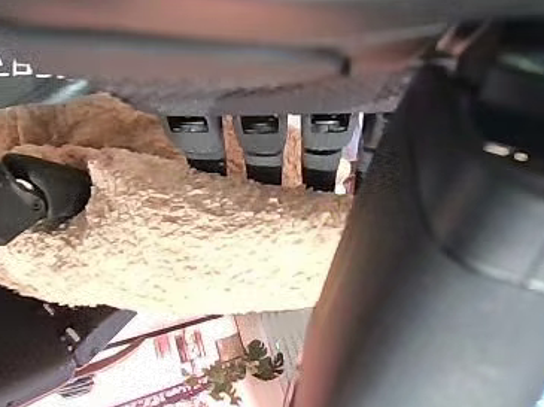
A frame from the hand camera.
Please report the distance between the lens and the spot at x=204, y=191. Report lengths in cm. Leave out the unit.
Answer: 13.8
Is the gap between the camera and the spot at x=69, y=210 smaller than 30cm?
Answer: yes
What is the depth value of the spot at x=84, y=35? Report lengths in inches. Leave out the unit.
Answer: 2.5
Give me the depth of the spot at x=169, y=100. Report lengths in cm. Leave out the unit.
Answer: 10.3
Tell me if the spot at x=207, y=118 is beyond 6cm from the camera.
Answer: yes
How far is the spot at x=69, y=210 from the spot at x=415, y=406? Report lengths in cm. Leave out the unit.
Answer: 14.7
